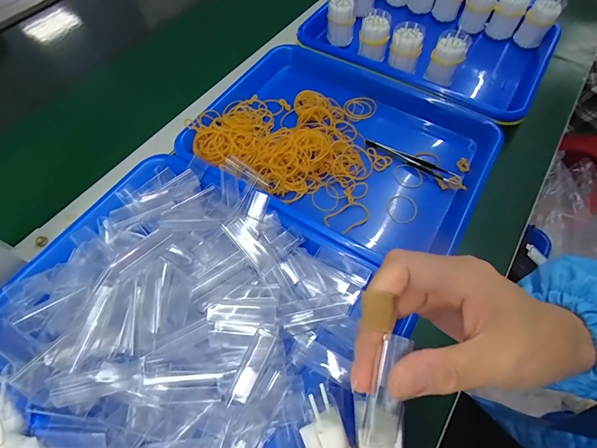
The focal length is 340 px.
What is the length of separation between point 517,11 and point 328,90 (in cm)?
29.4

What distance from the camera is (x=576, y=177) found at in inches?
33.30

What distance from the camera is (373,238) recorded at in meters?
0.359

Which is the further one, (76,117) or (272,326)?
(76,117)

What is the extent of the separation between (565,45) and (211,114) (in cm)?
54.7

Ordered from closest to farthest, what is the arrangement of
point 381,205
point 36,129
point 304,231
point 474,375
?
point 474,375 < point 304,231 < point 381,205 < point 36,129

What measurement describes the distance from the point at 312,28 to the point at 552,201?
2.367 feet

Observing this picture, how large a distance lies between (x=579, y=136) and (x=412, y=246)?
2.551ft

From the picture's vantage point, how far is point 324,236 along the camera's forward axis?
1.094 feet

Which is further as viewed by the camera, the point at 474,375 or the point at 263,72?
the point at 263,72

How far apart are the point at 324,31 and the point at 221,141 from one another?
0.252m

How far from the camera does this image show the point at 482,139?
415 mm

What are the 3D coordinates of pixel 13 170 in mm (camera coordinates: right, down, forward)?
(-808, -150, 955)

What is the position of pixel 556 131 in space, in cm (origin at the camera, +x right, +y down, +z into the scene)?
(51.5, -18.5, 67.2)

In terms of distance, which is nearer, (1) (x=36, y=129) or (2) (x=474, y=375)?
(2) (x=474, y=375)

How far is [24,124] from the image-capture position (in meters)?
0.961

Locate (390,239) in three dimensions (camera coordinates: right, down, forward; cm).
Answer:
(9.8, 1.6, 35.8)

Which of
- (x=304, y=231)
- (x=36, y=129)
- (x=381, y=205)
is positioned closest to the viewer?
(x=304, y=231)

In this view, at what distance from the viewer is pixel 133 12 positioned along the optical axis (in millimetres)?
2156

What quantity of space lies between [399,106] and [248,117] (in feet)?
0.653

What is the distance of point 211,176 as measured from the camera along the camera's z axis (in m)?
0.367

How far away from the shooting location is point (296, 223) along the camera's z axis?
0.340m

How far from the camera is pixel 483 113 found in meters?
0.409
